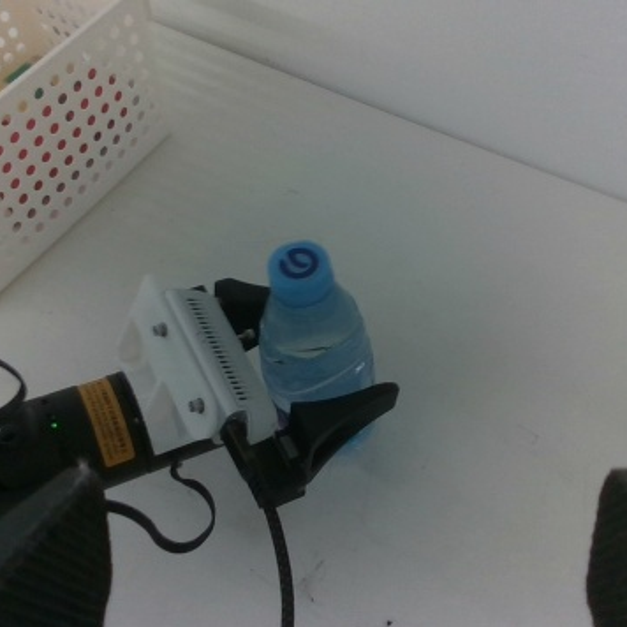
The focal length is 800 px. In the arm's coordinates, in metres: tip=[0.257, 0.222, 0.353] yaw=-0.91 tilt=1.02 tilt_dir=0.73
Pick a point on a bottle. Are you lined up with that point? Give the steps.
Bottle: at (310, 335)
Going straight down, the gripper lands: below the picture
Offset right in the picture ≈ -0.027 m
Offset up in the picture ≈ 0.190 m
Picture right, in the arm's axes = (cos(yaw), sin(yaw)) = (cos(-0.91), sin(-0.91)) = (0.614, -0.790)
Picture up, in the arm's axes = (-sin(yaw), cos(yaw)) = (0.790, 0.614)
Move = offset right × picture right + offset up × picture up = -0.027 × (0.614, -0.790) + 0.190 × (0.790, 0.614) = (0.134, 0.138) m
Target = tip + move = (0.257, 0.222) + (0.134, 0.138) = (0.391, 0.360) m
Distance to move = √(0.134² + 0.138²) = 0.192 m
Lined up (within 0.02 m)? 0.192 ≥ 0.02, so no
